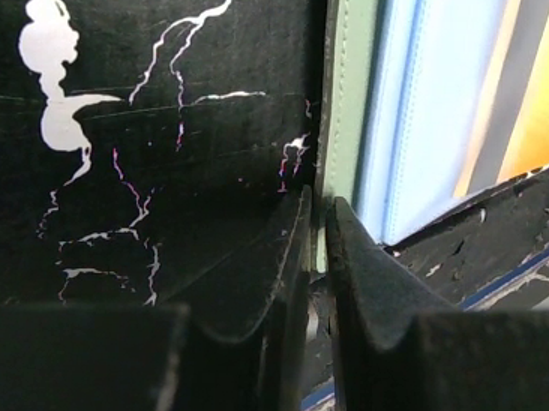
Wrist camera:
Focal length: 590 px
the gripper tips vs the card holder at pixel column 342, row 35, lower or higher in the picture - lower
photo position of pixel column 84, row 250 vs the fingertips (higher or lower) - lower
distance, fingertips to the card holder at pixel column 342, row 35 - 4.9 centimeters
